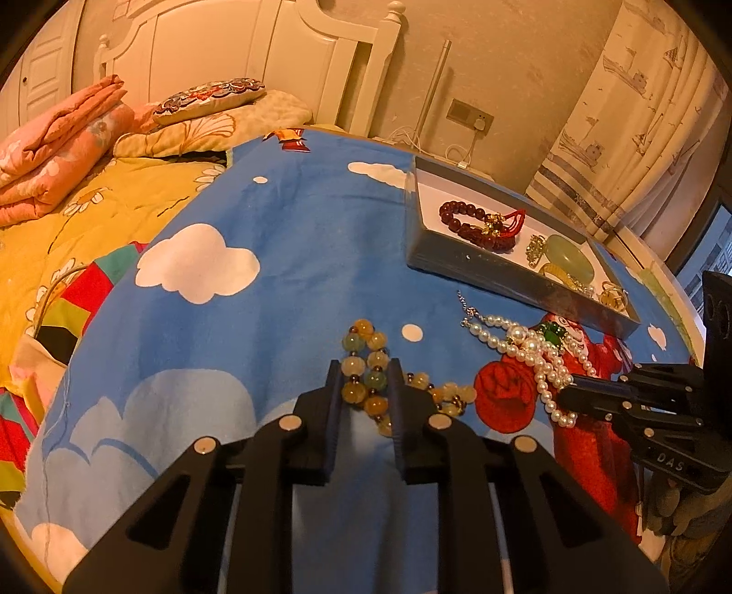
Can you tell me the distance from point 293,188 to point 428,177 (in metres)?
0.164

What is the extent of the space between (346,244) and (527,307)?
15.3 cm

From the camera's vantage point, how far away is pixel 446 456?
6.5 centimetres

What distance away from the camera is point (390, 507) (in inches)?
3.64

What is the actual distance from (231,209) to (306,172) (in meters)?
0.100

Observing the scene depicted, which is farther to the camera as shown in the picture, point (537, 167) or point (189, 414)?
point (537, 167)

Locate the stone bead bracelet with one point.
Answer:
[366,370]

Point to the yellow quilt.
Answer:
(68, 228)

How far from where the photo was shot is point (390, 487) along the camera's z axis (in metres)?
0.098

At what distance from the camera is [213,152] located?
22.88 inches

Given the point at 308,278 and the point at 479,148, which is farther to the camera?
the point at 479,148

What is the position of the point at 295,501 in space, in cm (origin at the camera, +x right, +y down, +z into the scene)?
(-2.6, 7.7, 8.6)

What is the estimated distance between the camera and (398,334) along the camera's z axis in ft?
0.508

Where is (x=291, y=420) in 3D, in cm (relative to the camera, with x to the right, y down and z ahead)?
(-2.2, 3.6, 7.8)

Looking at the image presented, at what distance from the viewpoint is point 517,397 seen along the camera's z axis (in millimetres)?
144

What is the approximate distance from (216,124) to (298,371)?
74.8cm

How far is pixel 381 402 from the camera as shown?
119 millimetres

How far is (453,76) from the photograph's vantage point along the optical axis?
74.6 cm

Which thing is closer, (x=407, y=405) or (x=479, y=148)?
(x=407, y=405)

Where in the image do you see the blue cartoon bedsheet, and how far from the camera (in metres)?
(274,255), 0.170 metres
